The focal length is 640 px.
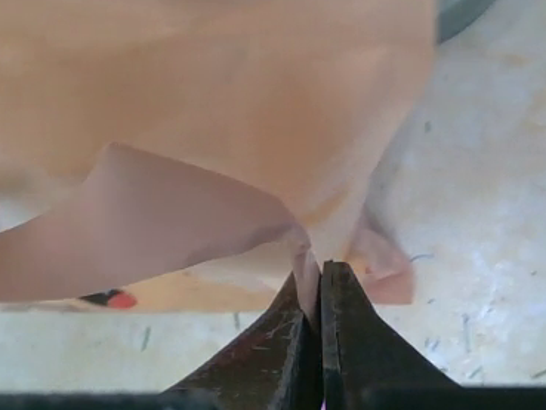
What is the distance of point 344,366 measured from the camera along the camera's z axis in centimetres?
8.6

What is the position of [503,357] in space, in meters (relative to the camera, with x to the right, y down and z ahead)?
(0.143, 0.095, 0.386)

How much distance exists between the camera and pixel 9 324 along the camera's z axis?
43.6 cm

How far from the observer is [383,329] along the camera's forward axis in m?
0.10

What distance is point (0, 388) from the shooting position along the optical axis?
0.44 m

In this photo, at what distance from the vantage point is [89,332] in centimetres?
42.7

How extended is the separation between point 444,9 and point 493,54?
0.137ft

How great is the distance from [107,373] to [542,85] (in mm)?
328

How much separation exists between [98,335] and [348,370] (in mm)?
368

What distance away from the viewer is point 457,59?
373 mm

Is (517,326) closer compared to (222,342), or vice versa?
(517,326)

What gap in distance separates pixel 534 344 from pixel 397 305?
0.09 metres

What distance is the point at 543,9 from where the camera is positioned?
0.36 meters

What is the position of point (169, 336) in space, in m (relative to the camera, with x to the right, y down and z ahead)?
(-0.064, 0.083, 0.419)

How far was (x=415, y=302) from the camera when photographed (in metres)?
0.39

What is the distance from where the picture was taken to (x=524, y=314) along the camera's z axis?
1.251ft

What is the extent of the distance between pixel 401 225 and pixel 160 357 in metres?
0.17

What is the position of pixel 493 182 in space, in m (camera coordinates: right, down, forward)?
(0.134, -0.013, 0.377)

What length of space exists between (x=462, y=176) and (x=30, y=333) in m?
0.29
